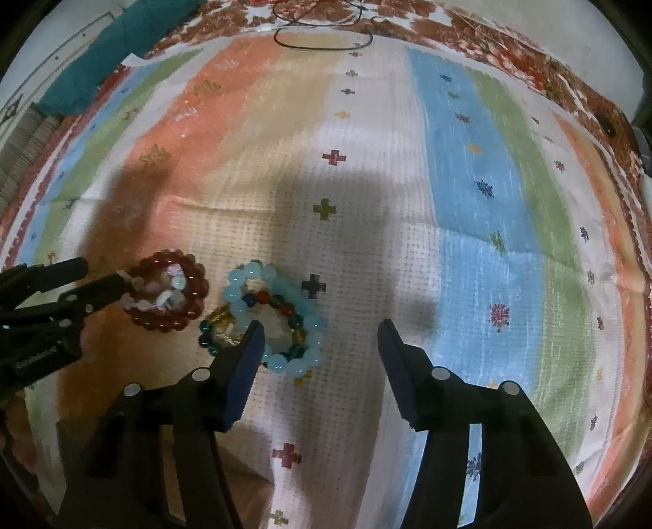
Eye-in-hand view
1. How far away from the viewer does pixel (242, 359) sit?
about 3.4 inches
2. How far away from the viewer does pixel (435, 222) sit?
about 6.7 inches
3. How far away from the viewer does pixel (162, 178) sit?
about 7.6 inches
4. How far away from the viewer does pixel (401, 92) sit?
about 9.3 inches
